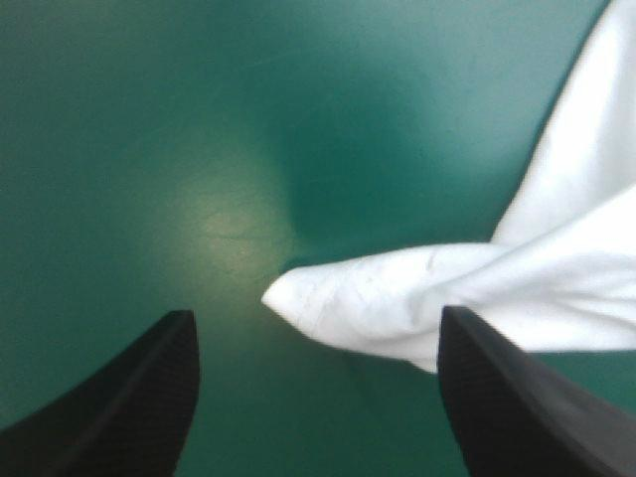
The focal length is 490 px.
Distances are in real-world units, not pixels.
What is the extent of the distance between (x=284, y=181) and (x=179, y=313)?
0.065 metres

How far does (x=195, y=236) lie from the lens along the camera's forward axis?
0.174m

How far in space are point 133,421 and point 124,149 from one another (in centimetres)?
10.9

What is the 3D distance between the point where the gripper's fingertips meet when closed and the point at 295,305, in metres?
0.051

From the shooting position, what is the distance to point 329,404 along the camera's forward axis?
184mm

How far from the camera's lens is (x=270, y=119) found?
0.160 m

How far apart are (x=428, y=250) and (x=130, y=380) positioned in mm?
104

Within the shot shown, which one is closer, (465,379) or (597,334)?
(465,379)

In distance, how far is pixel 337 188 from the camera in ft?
0.534

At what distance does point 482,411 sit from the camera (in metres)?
0.093

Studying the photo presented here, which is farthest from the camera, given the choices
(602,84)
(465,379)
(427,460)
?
(427,460)

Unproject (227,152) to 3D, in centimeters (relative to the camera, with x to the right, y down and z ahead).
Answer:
(-2.9, -2.1, 16.5)

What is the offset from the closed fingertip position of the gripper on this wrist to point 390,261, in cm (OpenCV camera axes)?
(2.4, -1.6, 4.2)

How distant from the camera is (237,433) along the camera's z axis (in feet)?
0.635

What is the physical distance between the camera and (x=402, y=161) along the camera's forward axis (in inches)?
6.20

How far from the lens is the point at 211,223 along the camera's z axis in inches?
6.77

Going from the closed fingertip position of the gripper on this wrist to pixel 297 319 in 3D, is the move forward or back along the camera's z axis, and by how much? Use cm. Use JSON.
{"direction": "forward", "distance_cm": 5.1}

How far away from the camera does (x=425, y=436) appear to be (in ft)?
0.598

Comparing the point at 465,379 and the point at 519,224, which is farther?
the point at 519,224

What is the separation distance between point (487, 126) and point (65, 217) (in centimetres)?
14.8

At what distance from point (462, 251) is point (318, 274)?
4.8cm

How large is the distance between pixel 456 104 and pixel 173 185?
97 mm

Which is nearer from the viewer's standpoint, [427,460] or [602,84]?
[602,84]

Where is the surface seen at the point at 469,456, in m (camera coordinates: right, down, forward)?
(0.032, 0.049, 0.101)

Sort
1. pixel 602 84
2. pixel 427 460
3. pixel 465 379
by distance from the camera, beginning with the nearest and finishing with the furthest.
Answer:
pixel 465 379, pixel 602 84, pixel 427 460

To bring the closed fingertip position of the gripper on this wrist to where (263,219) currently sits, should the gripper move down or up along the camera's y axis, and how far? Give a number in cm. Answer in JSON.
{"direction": "up", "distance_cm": 3.0}

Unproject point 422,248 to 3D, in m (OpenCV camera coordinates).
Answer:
(0.036, 0.011, 0.162)
